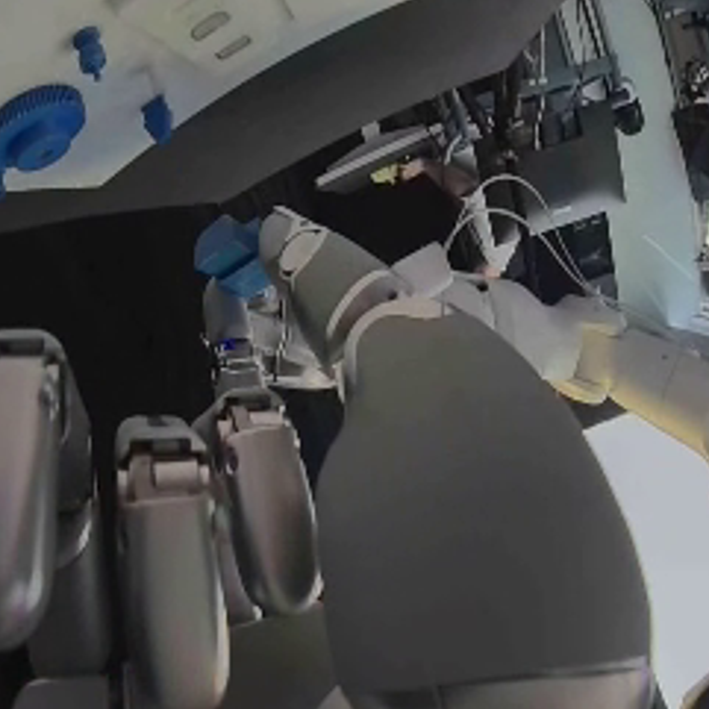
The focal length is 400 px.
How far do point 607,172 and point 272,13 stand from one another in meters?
1.479

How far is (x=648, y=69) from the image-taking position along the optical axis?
6.524ft

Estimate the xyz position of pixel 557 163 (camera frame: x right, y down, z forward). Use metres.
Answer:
(0.754, -0.570, 1.308)

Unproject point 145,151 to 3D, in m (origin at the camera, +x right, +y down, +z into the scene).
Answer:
(-0.195, -0.157, 0.325)

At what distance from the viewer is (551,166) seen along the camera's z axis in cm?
132.2

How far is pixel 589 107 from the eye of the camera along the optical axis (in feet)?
3.980

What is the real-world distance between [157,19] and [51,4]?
5.4 centimetres

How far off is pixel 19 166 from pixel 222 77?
15.9cm

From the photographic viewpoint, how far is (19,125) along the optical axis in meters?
0.149

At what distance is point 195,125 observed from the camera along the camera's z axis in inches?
13.19

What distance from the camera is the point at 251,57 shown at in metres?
0.244

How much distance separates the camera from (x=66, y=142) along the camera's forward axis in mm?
182

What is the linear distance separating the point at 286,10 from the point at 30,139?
0.164 metres

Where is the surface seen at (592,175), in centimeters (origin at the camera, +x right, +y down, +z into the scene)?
(88.2, -53.5, 127.1)

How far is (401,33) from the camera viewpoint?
0.337 m

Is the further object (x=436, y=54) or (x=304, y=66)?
(x=436, y=54)

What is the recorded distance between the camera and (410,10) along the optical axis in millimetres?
293

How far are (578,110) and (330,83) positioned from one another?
127.6 centimetres

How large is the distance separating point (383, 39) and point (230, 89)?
153mm
